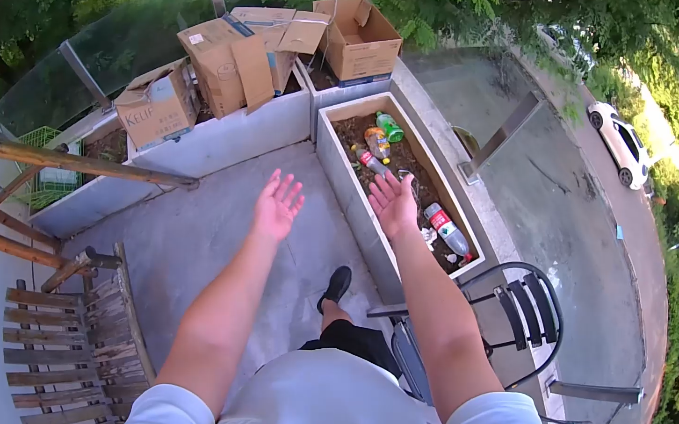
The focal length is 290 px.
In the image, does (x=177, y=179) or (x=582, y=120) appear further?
(x=582, y=120)

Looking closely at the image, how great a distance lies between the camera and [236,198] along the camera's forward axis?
1656 millimetres

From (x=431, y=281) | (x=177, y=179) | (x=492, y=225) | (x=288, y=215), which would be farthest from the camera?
(x=177, y=179)

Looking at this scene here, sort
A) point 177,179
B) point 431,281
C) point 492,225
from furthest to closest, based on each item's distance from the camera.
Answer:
point 177,179 → point 492,225 → point 431,281

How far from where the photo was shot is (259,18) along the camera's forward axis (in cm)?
113.8

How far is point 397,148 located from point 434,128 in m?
0.23

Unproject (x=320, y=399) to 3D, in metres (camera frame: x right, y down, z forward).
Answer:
(-0.022, 0.243, 0.315)

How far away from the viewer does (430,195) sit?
4.610 ft

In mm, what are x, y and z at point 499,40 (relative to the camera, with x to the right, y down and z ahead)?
(1929, -2017, 2561)

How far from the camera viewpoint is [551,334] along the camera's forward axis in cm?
81.0

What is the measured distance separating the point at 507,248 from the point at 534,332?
454 millimetres

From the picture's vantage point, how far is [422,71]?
202.2 cm

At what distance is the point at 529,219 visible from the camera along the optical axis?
72.59 inches

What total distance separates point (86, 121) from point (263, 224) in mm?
1816

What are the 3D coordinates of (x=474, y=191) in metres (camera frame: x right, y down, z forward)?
(0.657, -0.098, 1.290)

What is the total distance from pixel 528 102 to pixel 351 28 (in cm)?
111.2

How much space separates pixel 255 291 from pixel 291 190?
0.26m

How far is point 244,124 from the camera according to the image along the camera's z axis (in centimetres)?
141.6

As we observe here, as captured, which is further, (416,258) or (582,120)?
(582,120)

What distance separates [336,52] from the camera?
3.954ft

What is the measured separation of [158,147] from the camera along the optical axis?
1.27 metres

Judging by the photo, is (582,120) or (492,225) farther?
(582,120)

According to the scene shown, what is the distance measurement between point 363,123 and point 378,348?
1.23 metres
